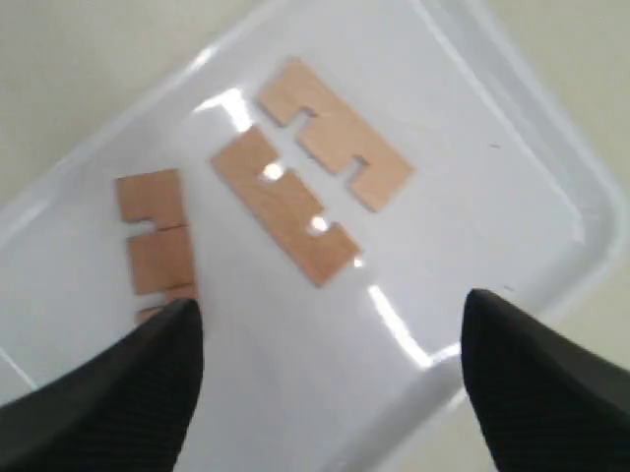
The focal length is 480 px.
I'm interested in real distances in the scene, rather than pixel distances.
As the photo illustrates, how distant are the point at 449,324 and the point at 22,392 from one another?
18.5cm

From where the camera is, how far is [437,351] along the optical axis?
226 millimetres

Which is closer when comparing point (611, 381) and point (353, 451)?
point (611, 381)

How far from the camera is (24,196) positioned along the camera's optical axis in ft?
0.651

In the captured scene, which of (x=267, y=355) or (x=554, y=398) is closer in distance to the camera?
(x=554, y=398)

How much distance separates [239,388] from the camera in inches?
8.46

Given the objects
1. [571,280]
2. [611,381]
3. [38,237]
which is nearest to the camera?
[611,381]

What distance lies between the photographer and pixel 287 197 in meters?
0.212

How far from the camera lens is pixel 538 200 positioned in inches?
9.07

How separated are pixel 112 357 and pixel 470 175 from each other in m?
0.182

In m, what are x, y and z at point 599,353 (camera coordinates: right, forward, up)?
(0.138, 0.237, -0.066)

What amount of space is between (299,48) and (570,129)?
130mm

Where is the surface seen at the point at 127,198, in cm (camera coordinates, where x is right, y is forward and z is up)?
(-7.7, 20.2, 0.8)

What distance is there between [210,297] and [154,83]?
0.308 ft

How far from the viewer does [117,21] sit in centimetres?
20.5

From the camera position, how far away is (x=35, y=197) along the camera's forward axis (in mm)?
199

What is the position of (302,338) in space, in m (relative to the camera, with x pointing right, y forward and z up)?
(-0.005, 0.218, -0.055)

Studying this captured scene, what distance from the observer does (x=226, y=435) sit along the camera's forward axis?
215 mm

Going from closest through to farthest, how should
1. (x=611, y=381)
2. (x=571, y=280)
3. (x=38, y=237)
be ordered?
(x=611, y=381) < (x=38, y=237) < (x=571, y=280)

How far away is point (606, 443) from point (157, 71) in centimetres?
19.9

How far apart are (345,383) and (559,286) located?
0.357 ft

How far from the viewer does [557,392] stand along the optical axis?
77 mm
